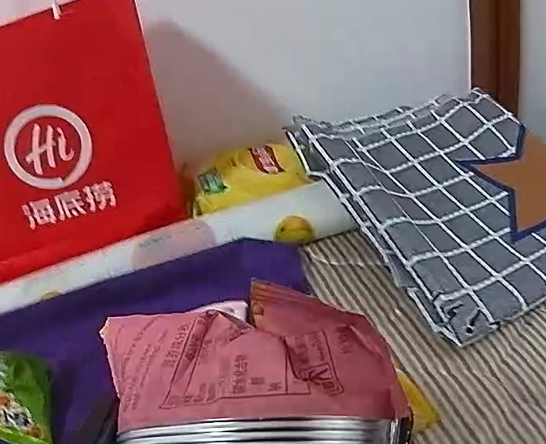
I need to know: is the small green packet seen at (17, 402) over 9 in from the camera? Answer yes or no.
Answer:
yes
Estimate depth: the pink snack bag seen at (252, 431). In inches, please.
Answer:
Estimated at 3.4 in.
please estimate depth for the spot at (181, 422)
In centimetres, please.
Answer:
Somewhere near 9.0 cm.
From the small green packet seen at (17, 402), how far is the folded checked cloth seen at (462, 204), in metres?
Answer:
The distance is about 0.445 m.
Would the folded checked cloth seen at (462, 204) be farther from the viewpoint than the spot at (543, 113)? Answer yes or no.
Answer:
no
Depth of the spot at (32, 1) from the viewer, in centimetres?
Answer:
Estimated at 48.2 cm.
